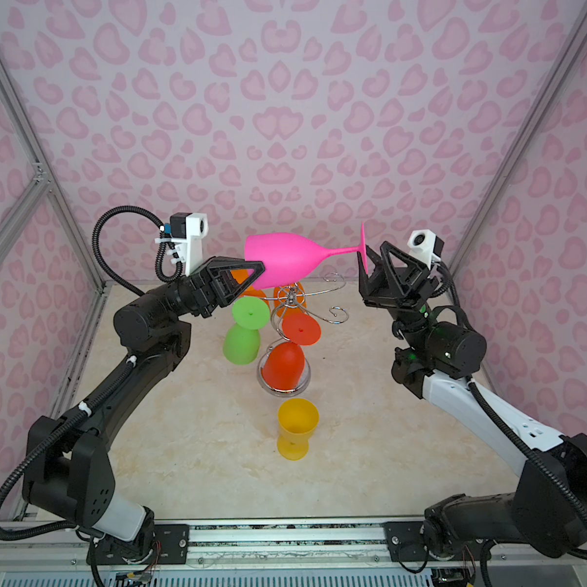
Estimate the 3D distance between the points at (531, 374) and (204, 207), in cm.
96.6
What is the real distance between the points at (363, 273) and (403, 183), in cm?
58.4
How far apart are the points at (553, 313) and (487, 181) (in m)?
0.39
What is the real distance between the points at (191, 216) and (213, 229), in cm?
58.6
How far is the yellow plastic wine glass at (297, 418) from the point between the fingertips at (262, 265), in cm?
43.7
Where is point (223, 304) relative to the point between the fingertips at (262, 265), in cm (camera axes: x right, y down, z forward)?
-5.7, 5.4, 1.9
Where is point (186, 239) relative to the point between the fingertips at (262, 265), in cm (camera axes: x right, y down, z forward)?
-10.7, -3.6, -0.8
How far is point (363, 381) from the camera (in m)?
0.99
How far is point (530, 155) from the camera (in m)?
0.90
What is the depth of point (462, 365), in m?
0.52
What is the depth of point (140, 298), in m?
0.54
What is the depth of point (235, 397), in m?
0.97
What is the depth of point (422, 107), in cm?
86.1
